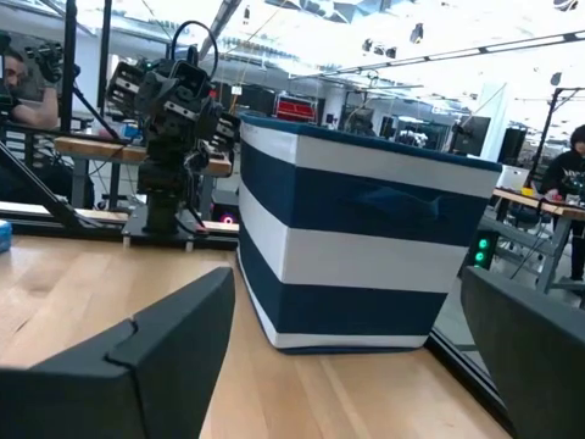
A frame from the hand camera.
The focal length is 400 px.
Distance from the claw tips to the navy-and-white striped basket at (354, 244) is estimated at 32.4 centimeters.
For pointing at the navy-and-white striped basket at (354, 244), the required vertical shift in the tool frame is down.
